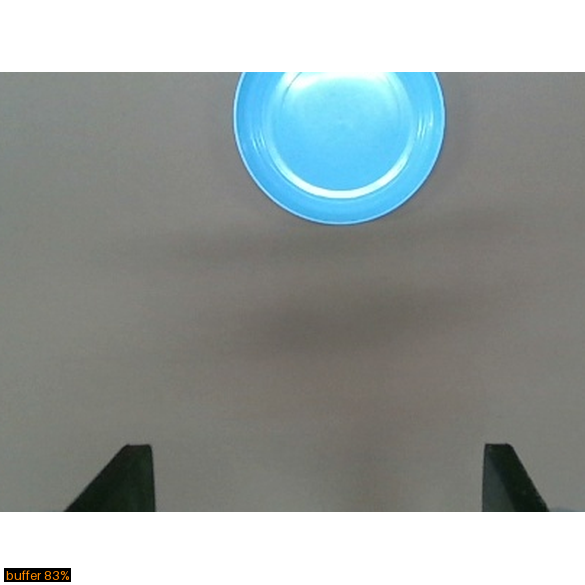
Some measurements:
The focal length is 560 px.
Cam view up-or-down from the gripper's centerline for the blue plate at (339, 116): Up
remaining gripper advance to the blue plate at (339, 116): 39 centimetres
